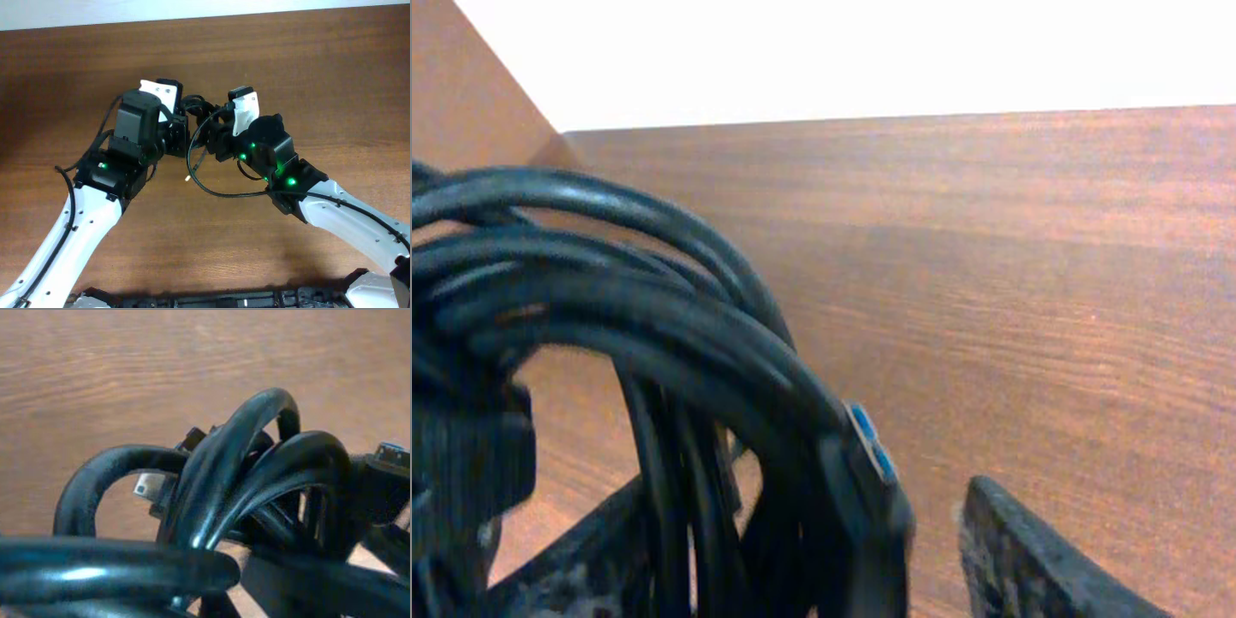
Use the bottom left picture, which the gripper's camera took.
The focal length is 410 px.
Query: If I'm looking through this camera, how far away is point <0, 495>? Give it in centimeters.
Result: 29.0
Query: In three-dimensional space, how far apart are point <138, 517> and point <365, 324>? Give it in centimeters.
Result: 34.3
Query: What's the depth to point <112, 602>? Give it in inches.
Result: 2.5
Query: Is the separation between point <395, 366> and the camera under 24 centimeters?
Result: Nope.
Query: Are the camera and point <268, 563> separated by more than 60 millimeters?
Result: Yep.
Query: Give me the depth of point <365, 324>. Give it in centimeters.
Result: 47.0
